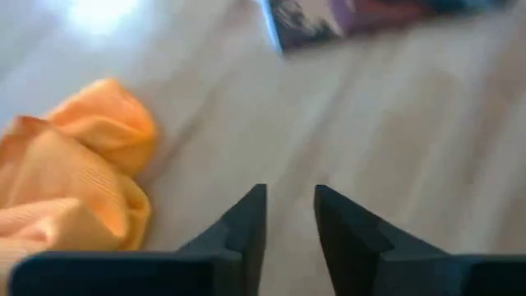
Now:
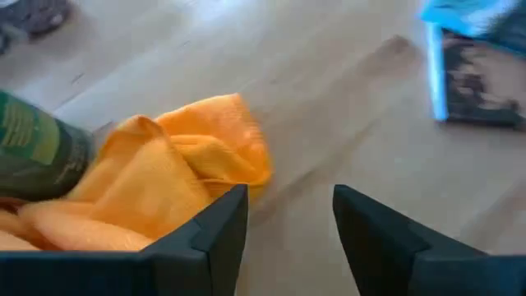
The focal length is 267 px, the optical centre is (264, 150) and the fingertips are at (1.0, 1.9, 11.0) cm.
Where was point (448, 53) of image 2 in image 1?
out of view
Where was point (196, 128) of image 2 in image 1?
[82, 113]
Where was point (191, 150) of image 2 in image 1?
[80, 130]
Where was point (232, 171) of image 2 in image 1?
[120, 138]
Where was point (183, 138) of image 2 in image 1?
[71, 125]
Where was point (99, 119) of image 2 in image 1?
out of view
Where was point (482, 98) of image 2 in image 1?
[303, 27]
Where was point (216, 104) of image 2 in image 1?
[95, 91]
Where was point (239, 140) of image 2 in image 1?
[122, 113]
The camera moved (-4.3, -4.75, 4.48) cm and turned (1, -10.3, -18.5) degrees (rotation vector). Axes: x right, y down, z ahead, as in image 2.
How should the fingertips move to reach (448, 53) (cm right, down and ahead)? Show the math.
In image 1: out of view, so can't triangulate
Depth ≈ 20.0 cm
Right of the camera ≈ 13.9 cm
Down from the camera ≈ -7.4 cm
From the fingertips = (right, down, depth) - fingertips = (13.9, -7.4, 20.0) - (1.0, 1.9, 11.0) = (12.9, -9.3, 9.0) cm
If I closed now, would that point be between the fingertips? no
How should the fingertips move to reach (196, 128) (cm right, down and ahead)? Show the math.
In image 1: (82, 113)
Lens distortion: small
Corrected for the turn = (82, 113) rotated by (-1, 10.3, 18.5) degrees = (163, 78)
Disparity in y = 78 - 128 = -50 px
Pixels from centre = 78 - 150 = -72 px
Depth = (focal length * move down - pixels from centre * move ahead) / disparity = (267 * (-4.75) - (-72) * 4.48) / (-50) = (-1268.25 - (-322.56)) / (-50) = -945.69 / (-50) = 18.9 cm
Right of the camera = (x - centre x) * depth / focal length = (196 - 264) * 18.9 / 267 = -4.8 cm
Down from the camera = (y - centre y) * depth / focal length = (128 - 150) * 18.9 / 267 = -1.6 cm
From the fingertips = (right, down, depth) - fingertips = (-4.8, -1.6, 18.9) - (1.0, 1.9, 11.0) = (-5.8, -3.5, 7.9) cm
If I closed now, would that point be between the fingertips? no
